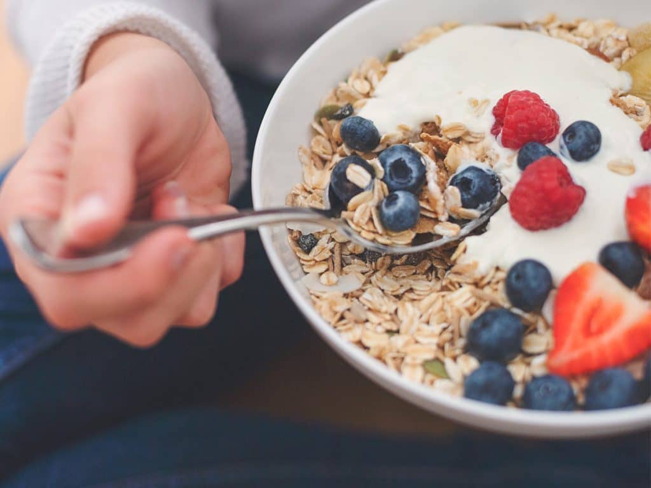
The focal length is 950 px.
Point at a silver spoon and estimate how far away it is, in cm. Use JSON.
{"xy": [196, 230], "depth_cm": 27.8}
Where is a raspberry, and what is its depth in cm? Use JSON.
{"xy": [545, 195], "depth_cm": 30.2}
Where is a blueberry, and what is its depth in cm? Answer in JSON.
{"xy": [549, 394], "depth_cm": 29.0}
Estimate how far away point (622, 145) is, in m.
0.325
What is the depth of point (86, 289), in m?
0.270
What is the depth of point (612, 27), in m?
0.365
